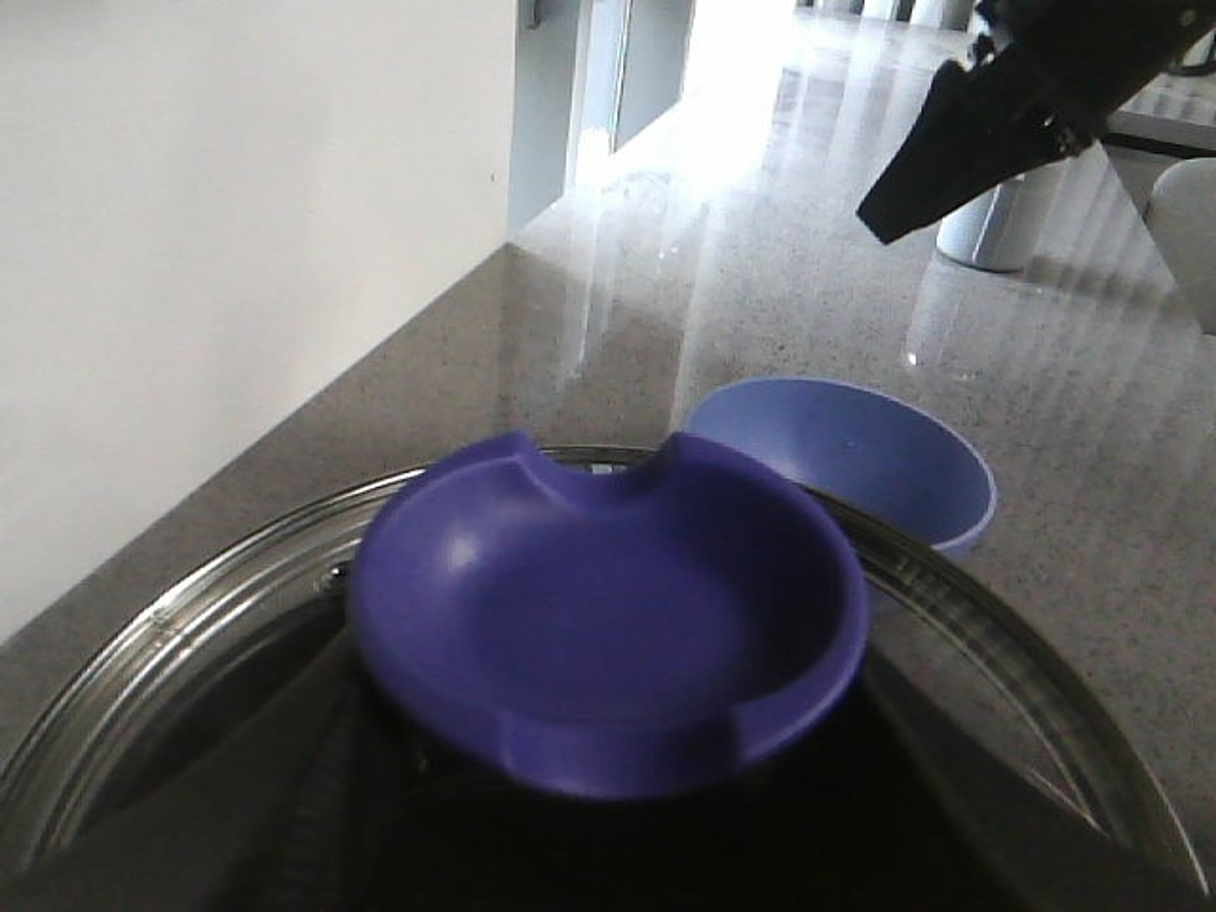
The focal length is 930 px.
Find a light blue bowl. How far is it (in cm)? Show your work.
Location: (857, 445)
Edge pixels: (728, 385), (995, 510)
Size in the image = √((995 - 728)² + (510 - 385)²) = 295 px
Actual size ≈ 14.9 cm
Depth = focal length × actual size / size in the image = 930 × 14.9 / 295 = 47.0 cm
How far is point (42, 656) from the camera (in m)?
0.373
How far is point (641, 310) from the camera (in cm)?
71.7
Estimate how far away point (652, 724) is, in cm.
8.4
